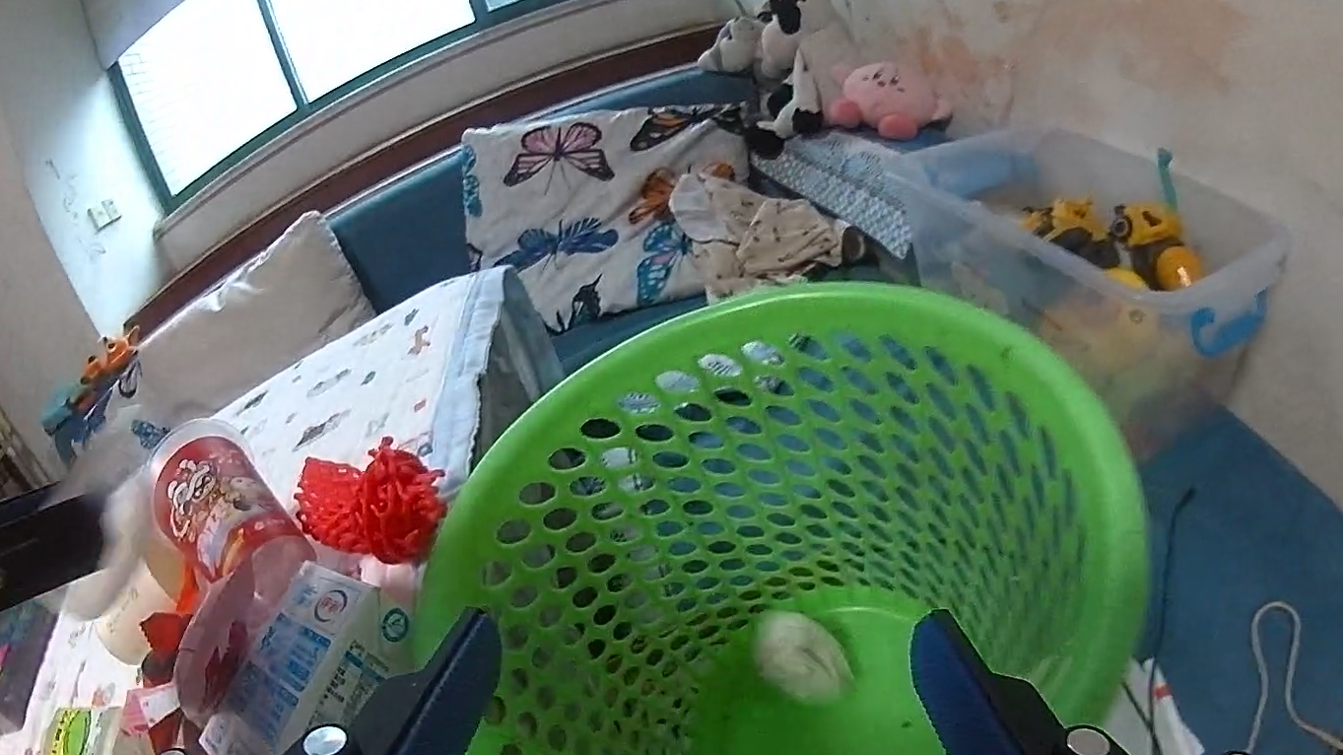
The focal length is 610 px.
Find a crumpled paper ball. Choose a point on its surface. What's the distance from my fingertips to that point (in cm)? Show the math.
Where the fingertips would meet: pixel (710, 622), depth ≈ 12.9 cm
Crumpled paper ball: pixel (802, 654), depth ≈ 38.7 cm
Forward = object depth − fingertip depth = 38.7 − 12.9 = 25.8 cm
Right of the fingertips ≈ 6.3 cm
Down from the fingertips ≈ 9.7 cm
Distance = √(forward² + right² + down²) = √(25.8² + 6.3² + 9.7²) = 28.3 cm
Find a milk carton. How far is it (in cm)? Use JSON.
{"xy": [305, 648], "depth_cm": 19.6}
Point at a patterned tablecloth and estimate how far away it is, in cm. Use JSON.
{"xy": [385, 369], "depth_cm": 46.5}
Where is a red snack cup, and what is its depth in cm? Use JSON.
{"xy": [221, 508], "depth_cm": 24.2}
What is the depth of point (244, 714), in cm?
17.6
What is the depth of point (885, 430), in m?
0.31
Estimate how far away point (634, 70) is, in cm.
134.8
